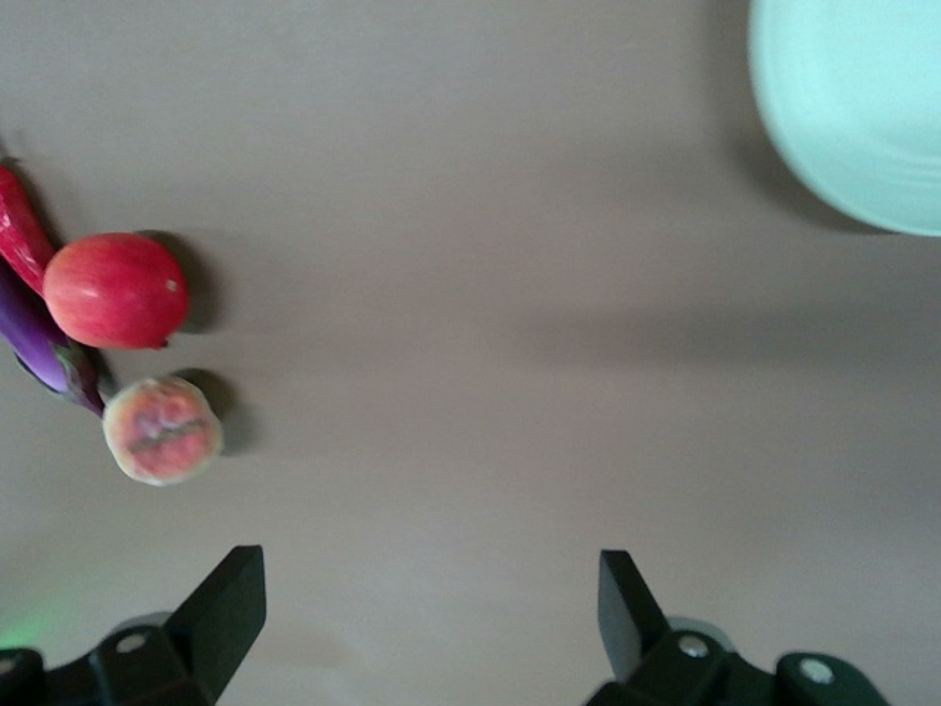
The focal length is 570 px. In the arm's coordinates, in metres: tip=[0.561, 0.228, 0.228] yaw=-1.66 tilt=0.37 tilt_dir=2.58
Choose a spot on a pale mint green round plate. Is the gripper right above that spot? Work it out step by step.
Pale mint green round plate: at (844, 69)
Where the gripper would land: (514, 296)
Gap right in the picture ≈ 0.161 m
Gap up in the picture ≈ 0.130 m
Picture right, in the arm's axes = (cos(yaw), sin(yaw)) = (cos(-1.66), sin(-1.66)) = (-0.089, -0.996)
Picture up, in the arm's axes = (-sin(yaw), cos(yaw)) = (0.996, -0.089)
Move = gap right · picture right + gap up · picture up = 0.161 · (-0.089, -0.996) + 0.130 · (0.996, -0.089) = (0.115, -0.172) m
Target = tip + move = (0.561, 0.228) + (0.115, -0.172) = (0.676, 0.056) m
Distance to move = √(0.115² + (-0.172)²) = 0.207 m
Lined up (within 0.02 m)? 0.207 ≥ 0.02, so no
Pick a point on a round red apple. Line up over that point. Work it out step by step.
Round red apple: at (112, 286)
Where the gripper would land: (514, 296)
Gap right in the picture ≈ -0.241 m
Gap up in the picture ≈ 0.017 m
Picture right, in the arm's axes = (cos(yaw), sin(yaw)) = (cos(-1.66), sin(-1.66)) = (-0.089, -0.996)
Picture up, in the arm's axes = (-sin(yaw), cos(yaw)) = (0.996, -0.089)
Move = gap right · picture right + gap up · picture up = -0.241 · (-0.089, -0.996) + 0.017 · (0.996, -0.089) = (0.038, 0.239) m
Target = tip + move = (0.561, 0.228) + (0.038, 0.239) = (0.599, 0.467) m
Distance to move = √(0.038² + 0.239²) = 0.242 m
Lined up before moving (within 0.02 m)? 0.242 ≥ 0.02, so no
